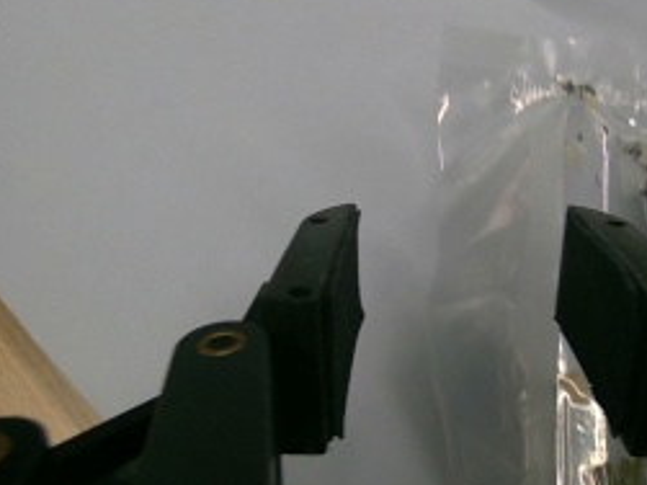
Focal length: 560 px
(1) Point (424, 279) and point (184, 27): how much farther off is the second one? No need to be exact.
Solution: About 0.05 m.
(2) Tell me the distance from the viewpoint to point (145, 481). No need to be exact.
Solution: Depth: 0.05 m.
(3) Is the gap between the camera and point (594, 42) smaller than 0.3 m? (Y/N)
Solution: Y
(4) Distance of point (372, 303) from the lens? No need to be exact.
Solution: That's 0.13 m.
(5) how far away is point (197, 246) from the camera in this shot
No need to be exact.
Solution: The camera is 0.15 m from point (197, 246).
